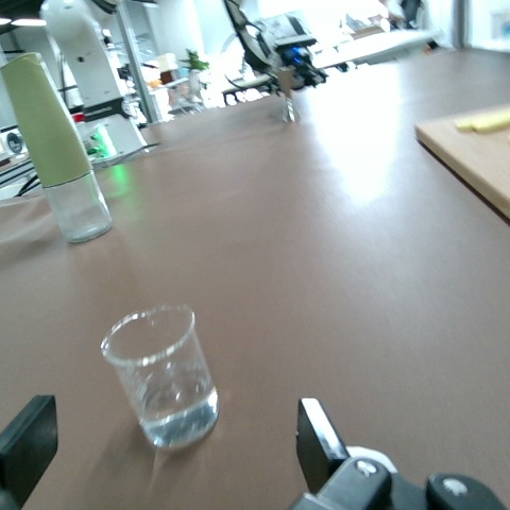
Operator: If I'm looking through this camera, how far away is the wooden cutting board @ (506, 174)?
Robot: The wooden cutting board @ (506, 174) sits about 36.0cm away.
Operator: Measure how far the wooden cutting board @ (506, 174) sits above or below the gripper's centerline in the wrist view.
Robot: Move 10.9cm up.
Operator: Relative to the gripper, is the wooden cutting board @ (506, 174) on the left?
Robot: no
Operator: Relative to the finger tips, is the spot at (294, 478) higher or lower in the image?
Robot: In the image, the spot at (294, 478) appears lower than the finger tips.
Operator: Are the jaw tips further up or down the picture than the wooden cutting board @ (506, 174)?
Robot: In the picture, the jaw tips appear further down.
